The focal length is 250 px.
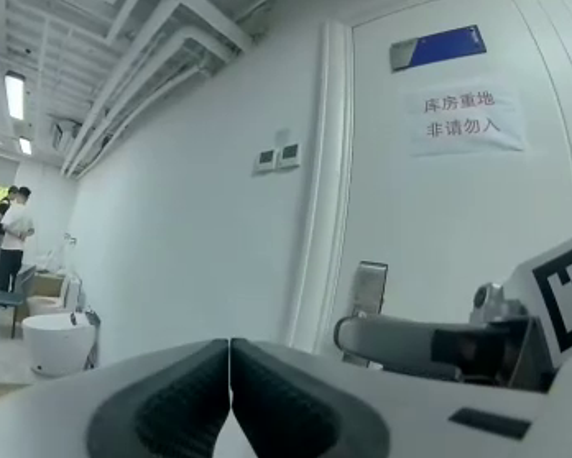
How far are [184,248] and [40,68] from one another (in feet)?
7.23

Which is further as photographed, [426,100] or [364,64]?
[364,64]

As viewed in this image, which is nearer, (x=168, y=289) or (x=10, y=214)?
(x=168, y=289)

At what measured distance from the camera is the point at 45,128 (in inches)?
94.66

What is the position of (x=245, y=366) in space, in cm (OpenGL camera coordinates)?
(-1.4, -5.6, -9.2)

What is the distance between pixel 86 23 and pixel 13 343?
2867 millimetres

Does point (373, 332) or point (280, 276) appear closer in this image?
point (373, 332)

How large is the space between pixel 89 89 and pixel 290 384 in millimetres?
3197

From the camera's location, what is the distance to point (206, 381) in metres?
0.08

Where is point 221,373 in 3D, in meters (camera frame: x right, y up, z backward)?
(-0.024, -0.060, -0.091)

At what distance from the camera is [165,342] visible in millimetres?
1081

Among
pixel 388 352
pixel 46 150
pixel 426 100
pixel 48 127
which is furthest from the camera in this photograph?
pixel 46 150

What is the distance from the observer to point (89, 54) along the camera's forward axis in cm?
144.3

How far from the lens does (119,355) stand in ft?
4.46

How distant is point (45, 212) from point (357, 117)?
4785 millimetres

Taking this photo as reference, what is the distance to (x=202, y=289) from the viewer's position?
3.289 feet

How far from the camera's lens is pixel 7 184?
2.56 meters

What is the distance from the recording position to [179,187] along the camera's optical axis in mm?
1321

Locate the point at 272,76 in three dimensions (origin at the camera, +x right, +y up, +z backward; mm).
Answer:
(-38, 705, -1039)

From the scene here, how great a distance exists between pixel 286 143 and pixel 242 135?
28.5 cm

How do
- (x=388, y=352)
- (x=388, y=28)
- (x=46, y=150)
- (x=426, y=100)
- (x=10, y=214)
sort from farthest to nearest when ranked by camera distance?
(x=46, y=150)
(x=10, y=214)
(x=388, y=28)
(x=426, y=100)
(x=388, y=352)

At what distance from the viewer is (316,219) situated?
746 millimetres

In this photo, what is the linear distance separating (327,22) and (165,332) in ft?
5.30
